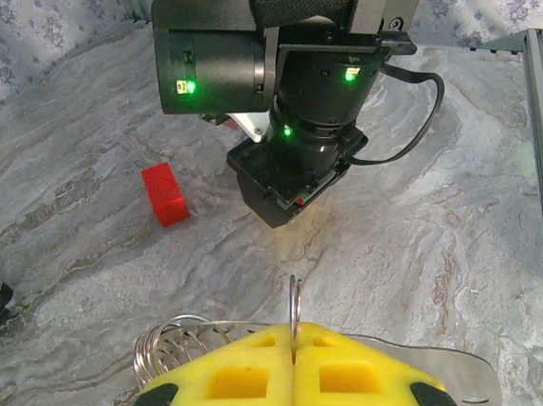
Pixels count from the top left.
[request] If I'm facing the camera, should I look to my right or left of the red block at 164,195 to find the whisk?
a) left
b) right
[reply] a) left
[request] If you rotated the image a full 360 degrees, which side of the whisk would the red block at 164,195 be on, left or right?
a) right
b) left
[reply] b) left
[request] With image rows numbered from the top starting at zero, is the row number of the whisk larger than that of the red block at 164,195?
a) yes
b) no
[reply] a) yes
